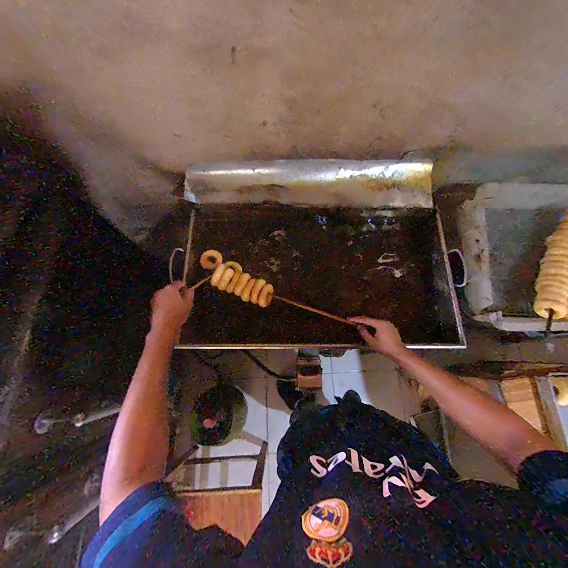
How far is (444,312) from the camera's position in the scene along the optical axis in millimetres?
773

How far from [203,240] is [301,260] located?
355mm

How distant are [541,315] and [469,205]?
420 millimetres

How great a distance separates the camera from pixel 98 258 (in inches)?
26.75

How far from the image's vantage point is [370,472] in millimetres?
336

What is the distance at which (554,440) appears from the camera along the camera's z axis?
2.403 feet

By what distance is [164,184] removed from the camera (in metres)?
0.780

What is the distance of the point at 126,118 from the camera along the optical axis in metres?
0.673

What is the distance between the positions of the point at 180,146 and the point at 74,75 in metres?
0.259

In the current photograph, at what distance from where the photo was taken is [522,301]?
32.29 inches

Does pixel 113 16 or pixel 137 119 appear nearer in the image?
pixel 113 16

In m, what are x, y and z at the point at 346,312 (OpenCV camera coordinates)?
(0.238, 0.107, 0.939)

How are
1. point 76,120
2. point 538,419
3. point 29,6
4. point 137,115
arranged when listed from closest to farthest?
1. point 29,6
2. point 76,120
3. point 137,115
4. point 538,419

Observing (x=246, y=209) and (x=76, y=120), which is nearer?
(x=76, y=120)

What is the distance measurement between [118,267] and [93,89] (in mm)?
445

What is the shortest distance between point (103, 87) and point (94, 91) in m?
0.026

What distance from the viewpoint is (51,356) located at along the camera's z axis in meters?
0.543

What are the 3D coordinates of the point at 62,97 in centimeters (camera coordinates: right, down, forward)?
(-52.5, -44.1, 58.5)

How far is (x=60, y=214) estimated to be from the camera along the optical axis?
2.007 ft

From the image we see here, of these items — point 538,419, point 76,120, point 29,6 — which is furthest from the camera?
point 538,419

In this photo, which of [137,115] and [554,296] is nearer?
[137,115]

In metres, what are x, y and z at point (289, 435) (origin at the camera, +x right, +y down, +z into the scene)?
(0.019, 0.522, 0.853)

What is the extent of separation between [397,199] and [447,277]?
329 millimetres
